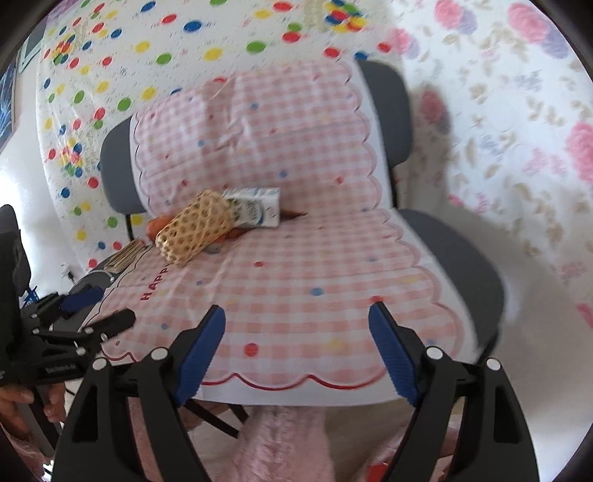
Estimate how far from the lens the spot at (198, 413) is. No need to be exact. The depth is 25 centimeters.
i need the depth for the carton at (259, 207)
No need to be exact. The camera is 41 centimeters from the carton at (259, 207).
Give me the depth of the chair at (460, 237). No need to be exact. The camera is 31 centimeters from the chair at (460, 237).
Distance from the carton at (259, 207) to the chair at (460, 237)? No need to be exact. Close to 36 centimeters.
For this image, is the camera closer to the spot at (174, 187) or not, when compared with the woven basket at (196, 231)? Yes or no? no
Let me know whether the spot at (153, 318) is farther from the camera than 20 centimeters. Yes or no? yes
